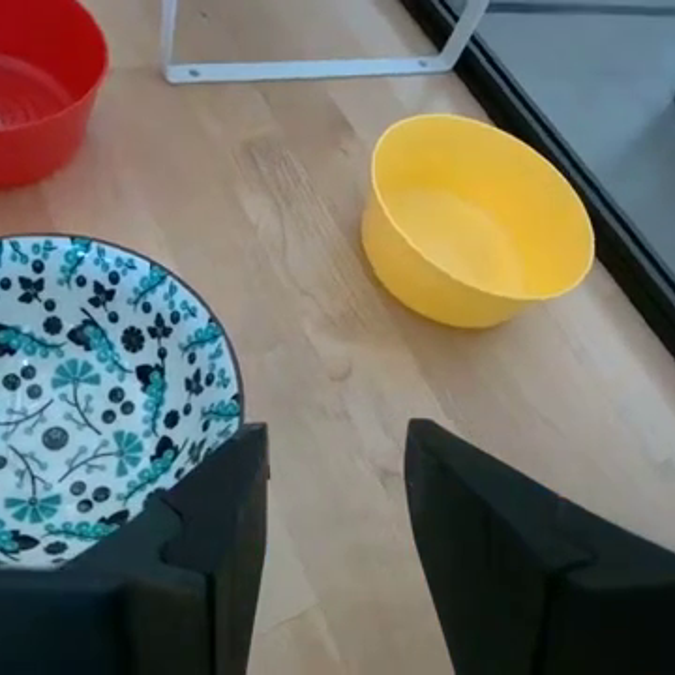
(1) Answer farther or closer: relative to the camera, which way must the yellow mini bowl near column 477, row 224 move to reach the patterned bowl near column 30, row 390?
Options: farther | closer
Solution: closer
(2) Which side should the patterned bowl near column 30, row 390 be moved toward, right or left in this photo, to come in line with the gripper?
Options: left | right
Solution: right
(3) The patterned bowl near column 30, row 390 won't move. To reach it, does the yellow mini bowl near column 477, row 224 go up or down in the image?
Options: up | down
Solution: down
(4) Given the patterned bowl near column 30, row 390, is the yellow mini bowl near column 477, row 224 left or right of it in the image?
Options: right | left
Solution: right
